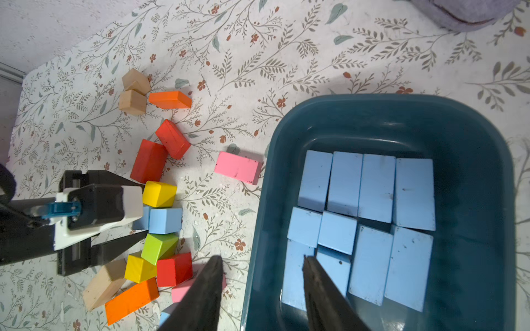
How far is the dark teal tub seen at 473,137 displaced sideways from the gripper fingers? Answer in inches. Right by 6.1 inches
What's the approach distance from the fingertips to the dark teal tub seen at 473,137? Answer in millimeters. About 70 millimeters
